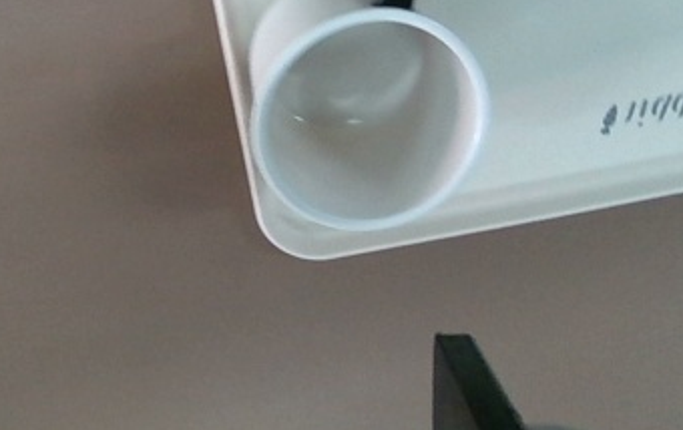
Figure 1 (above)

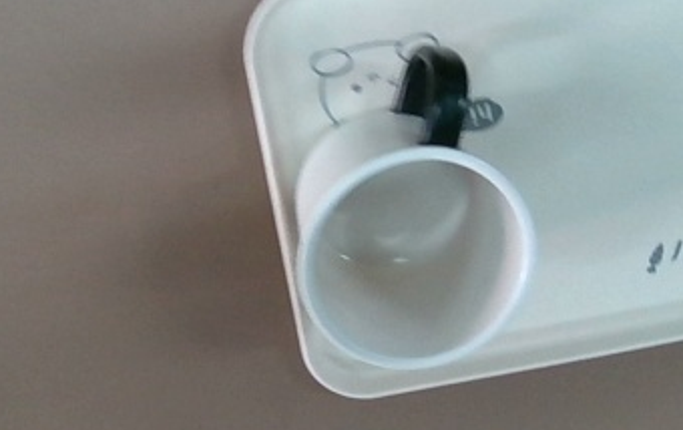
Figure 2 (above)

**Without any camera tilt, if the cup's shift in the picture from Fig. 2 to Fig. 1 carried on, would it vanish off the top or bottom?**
Top

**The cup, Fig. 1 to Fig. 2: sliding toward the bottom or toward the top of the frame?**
Toward the bottom

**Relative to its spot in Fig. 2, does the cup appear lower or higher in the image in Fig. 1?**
Higher

